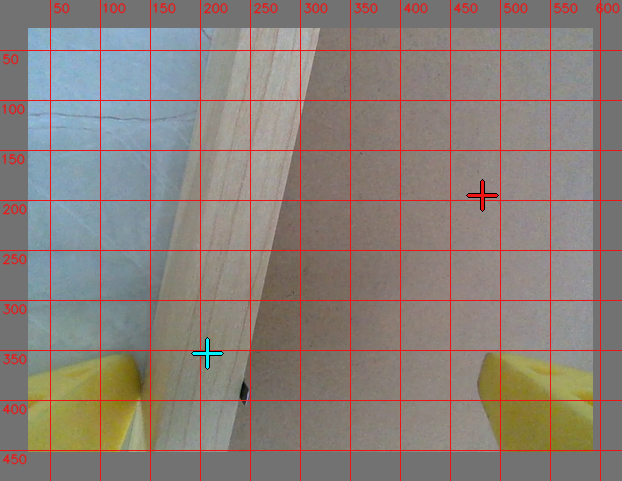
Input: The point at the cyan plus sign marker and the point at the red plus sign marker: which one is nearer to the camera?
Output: the point at the cyan plus sign marker
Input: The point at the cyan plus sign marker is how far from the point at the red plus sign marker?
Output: 5.5 inches
